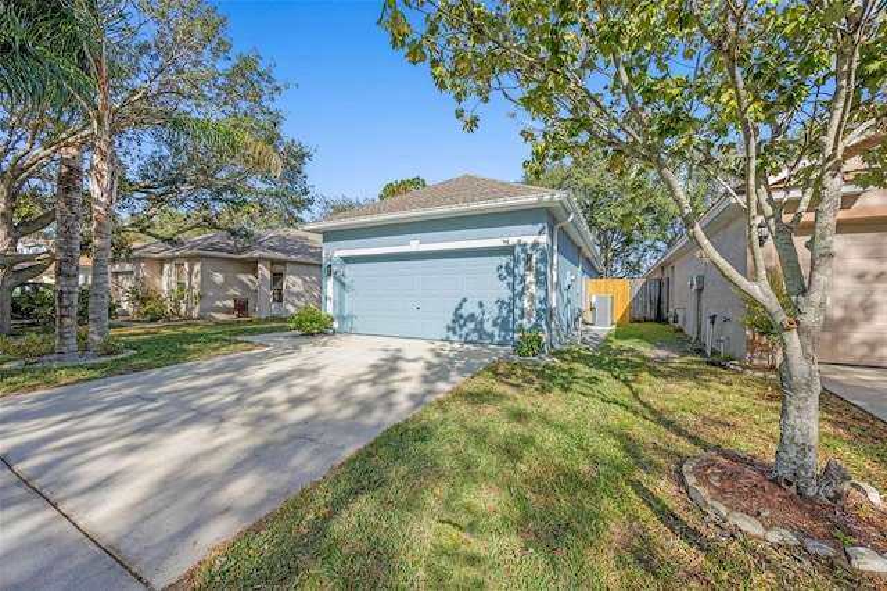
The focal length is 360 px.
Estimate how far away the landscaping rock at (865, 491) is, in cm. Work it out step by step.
Opposite edges: (851, 481), (881, 504)
Physical span ≈ 27.3 cm
Span in pixels = √((881 - 851)² + (504 - 481)²) = 38 px
Distance from the camera = focal length · physical span / span in pixels = 360 · 27.3 / 38 = 258.6 cm
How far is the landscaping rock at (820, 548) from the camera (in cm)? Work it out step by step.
Opposite edges: (803, 543), (836, 554)
Physical span ≈ 19.8 cm
Span in pixels = √((836 - 803)² + (554 - 543)²) = 35 px
Distance from the camera = focal length · physical span / span in pixels = 360 · 19.8 / 35 = 203.7 cm
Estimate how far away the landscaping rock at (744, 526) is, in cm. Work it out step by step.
Opposite edges: (728, 517), (765, 531)
Physical span ≈ 24.2 cm
Span in pixels = √((765 - 728)² + (531 - 517)²) = 40 px
Distance from the camera = focal length · physical span / span in pixels = 360 · 24.2 / 40 = 217.8 cm
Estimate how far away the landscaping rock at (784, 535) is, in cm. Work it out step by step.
Opposite edges: (764, 535), (800, 542)
Physical span ≈ 21.2 cm
Span in pixels = √((800 - 764)² + (542 - 535)²) = 37 px
Distance from the camera = focal length · physical span / span in pixels = 360 · 21.2 / 37 = 206.3 cm
